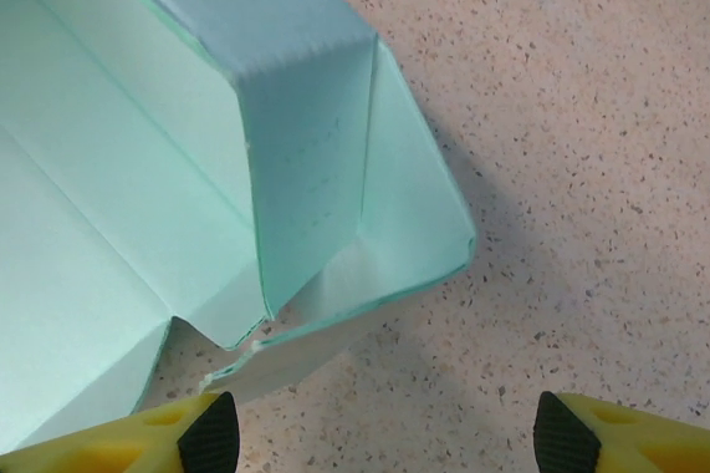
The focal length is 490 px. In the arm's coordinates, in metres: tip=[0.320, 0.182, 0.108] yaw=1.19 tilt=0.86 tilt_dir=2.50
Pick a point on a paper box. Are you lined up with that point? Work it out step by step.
Paper box: at (152, 178)
Where the gripper would land if lowered straight down: (311, 421)
Offset right in the image ≈ -0.064 m
Offset up in the image ≈ 0.083 m
Image right, in the arm's axes = (cos(yaw), sin(yaw)) = (cos(1.19), sin(1.19)) = (0.372, 0.928)
Image up, in the arm's axes = (-sin(yaw), cos(yaw)) = (-0.928, 0.372)
Move = offset right · image right + offset up · image up = -0.064 · (0.372, 0.928) + 0.083 · (-0.928, 0.372) = (-0.101, -0.029) m
New position = tip + move = (0.320, 0.182) + (-0.101, -0.029) = (0.219, 0.153) m
Distance to move = √((-0.101)² + (-0.029)²) = 0.105 m
Lined up (within 0.02 m)? 0.105 ≥ 0.02, so no
